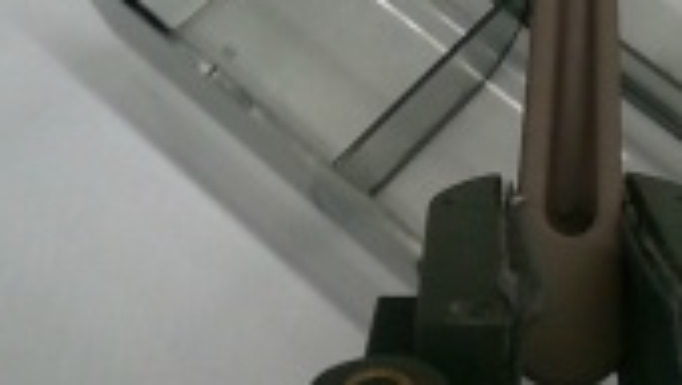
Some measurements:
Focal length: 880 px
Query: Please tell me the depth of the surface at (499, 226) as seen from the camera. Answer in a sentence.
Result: The image puts the surface at (499, 226) at a depth of 0.093 meters.
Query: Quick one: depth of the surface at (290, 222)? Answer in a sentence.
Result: The distance between the lens and the surface at (290, 222) is 0.185 meters.
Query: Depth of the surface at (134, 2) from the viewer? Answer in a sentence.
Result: By my estimate, the surface at (134, 2) is 0.156 meters from the camera.
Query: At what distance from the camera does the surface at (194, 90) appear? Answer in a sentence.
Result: The surface at (194, 90) appears at a camera distance of 0.179 meters.
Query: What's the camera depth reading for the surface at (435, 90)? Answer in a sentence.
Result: The surface at (435, 90) is at a depth of 0.171 meters.
